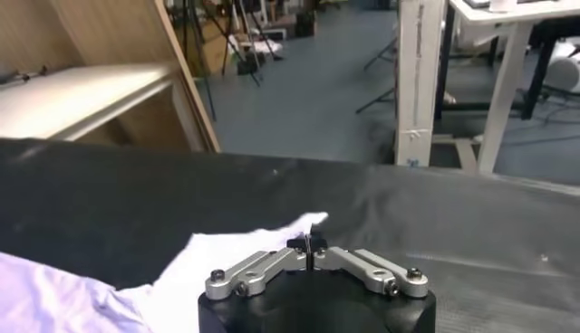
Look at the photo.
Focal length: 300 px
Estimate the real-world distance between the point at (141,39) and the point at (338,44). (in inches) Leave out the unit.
125.0
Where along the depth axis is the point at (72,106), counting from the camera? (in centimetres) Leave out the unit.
86.9
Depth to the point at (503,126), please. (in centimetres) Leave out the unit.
114.2
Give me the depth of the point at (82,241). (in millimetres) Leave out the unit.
357
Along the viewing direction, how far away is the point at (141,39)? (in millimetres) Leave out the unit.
1384
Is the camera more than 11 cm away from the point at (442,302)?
yes
